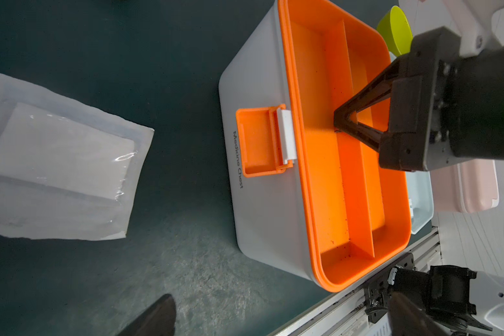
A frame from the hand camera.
Where's the orange insert near (257, 121) relative to the claw, left or right?
Left
Determine if the end effector, advanced 0.12 m along its pointing direction, would still be short of the orange insert near (257, 121).
No
